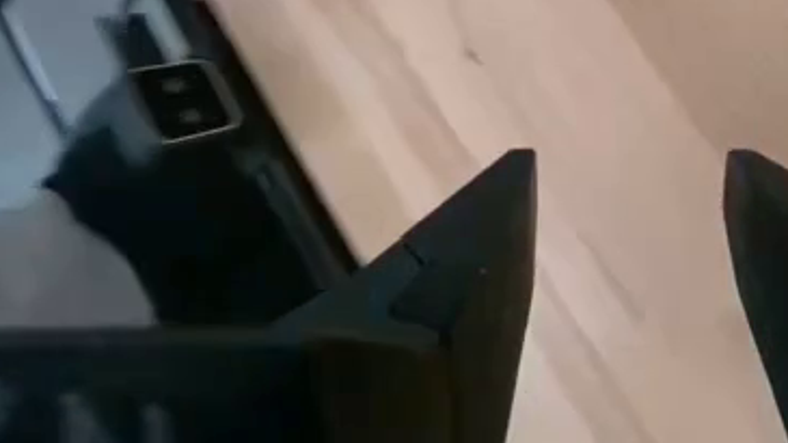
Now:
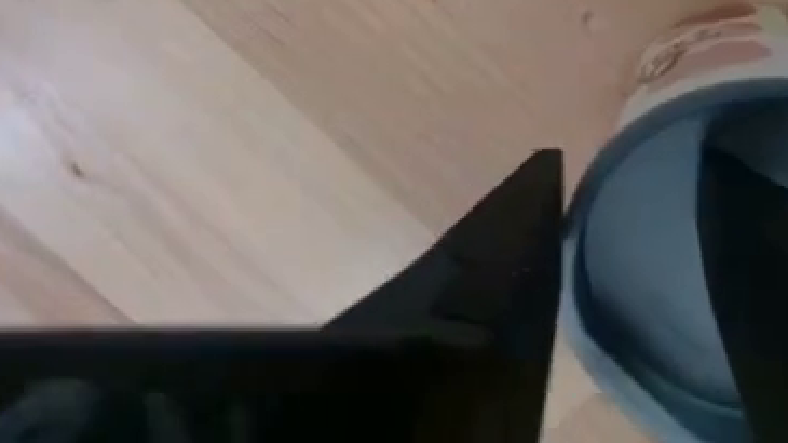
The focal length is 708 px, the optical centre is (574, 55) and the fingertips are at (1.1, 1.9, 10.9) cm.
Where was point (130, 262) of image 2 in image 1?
[486, 123]
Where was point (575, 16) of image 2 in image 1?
out of view
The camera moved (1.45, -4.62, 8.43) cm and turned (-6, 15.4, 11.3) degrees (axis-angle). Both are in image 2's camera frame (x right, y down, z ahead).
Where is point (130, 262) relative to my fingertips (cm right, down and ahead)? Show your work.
Same point in image 1: (486, 123)
Lens distortion: small
Corrected for the turn = (486, 123) rotated by (6, -15.4, -11.3) degrees = (292, 87)
Parallax in y = 87 − 262 = -175 px
Pixels from centre = 87 − 55 = 32 px
Depth = (focal length × move down − pixels from centre × move ahead) / parallax = (708 × (-4.62) − 32 × 8.43) / (-175) = (-3270.96 − 269.76) / (-175) = -3540.72 / (-175) = 20.2 cm
Right of the camera ≈ -12.9 cm
Down from the camera ≈ 6.0 cm
Offset = (right, down, depth) − fingertips = (-12.9, 6.0, 20.2) − (1.1, 1.9, 10.9) = (-14.0, 4.1, 9.3) cm
Would the fingertips close on that exact spot? no
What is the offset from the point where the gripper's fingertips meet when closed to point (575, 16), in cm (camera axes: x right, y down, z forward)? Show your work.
Same point in image 1: out of view, so can't triangulate
Depth by eye ≈ 15.7 cm
Right of the camera = (x − centre x) × depth / focal length = (575 − 574) × 15.7 / 708 = 0.0 cm
Down from the camera = (y − centre y) × depth / focal length = (16 − 55) × 15.7 / 708 = -0.9 cm
Offset = (right, down, depth) − fingertips = (0.0, -0.9, 15.7) − (1.1, 1.9, 10.9) = (-1.1, -2.8, 4.8) cm
Would the fingertips close on that exact spot? no
